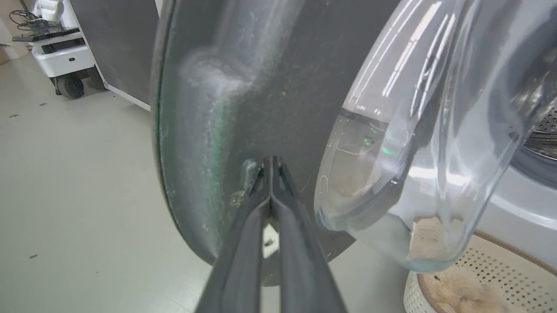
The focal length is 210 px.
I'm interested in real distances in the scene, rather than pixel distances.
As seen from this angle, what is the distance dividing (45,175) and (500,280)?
1596mm

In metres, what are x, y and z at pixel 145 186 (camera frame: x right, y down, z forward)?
(-0.512, 0.136, 0.823)

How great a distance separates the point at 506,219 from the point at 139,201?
1.033 m

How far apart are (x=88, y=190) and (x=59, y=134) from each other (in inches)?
23.42

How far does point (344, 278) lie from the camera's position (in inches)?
21.07

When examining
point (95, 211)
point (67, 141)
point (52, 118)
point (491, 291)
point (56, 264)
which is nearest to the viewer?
point (491, 291)

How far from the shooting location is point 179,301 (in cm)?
52.0

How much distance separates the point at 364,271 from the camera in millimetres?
548

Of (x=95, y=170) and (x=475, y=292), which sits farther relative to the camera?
(x=95, y=170)

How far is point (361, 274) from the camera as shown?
0.543 meters

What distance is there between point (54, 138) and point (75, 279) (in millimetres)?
942

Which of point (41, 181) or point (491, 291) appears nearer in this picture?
point (491, 291)

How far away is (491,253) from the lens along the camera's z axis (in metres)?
0.443

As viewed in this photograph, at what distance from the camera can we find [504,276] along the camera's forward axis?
17.35 inches

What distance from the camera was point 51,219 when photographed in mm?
705

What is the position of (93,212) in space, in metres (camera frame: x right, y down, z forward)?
(-0.648, 0.215, 0.729)

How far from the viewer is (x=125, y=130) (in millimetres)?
1092

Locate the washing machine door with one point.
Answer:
(261, 87)
